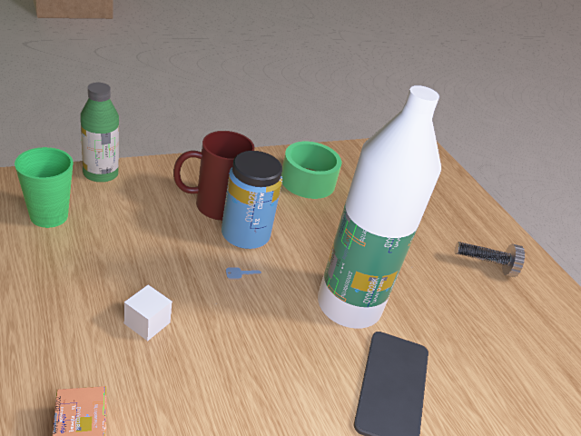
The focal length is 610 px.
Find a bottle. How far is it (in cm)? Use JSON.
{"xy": [381, 213], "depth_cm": 65.3}
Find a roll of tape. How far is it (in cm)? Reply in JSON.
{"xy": [313, 161], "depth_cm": 101.6}
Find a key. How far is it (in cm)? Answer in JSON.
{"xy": [239, 273], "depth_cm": 80.1}
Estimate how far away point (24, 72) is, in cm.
252.7
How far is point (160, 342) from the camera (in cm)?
69.7
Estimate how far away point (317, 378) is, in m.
0.698
